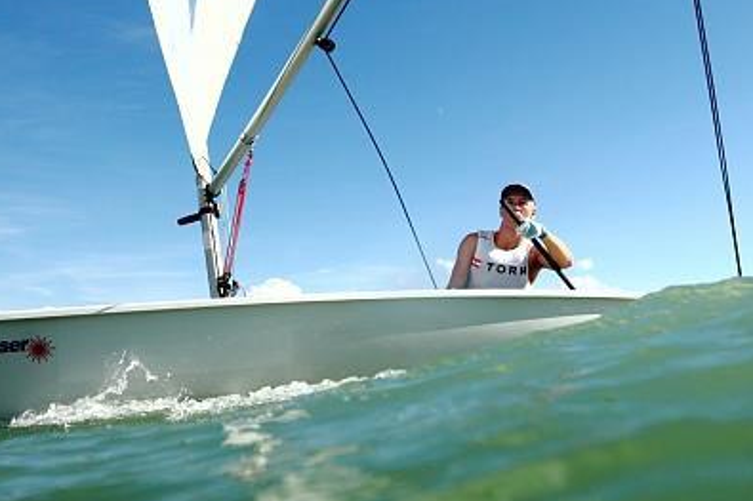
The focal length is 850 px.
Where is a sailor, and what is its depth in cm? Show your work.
Location: (508, 248)
Edges: (448, 286), (542, 225)
Apparent size = √((542 - 448)² + (286 - 225)²) = 112 px
True size ≈ 54.0 cm
Distance = focal length · true size / apparent size = 850 · 54.0 / 112 = 409.8 cm
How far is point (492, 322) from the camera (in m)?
3.28
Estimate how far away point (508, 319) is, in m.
3.31
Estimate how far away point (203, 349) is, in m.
2.90
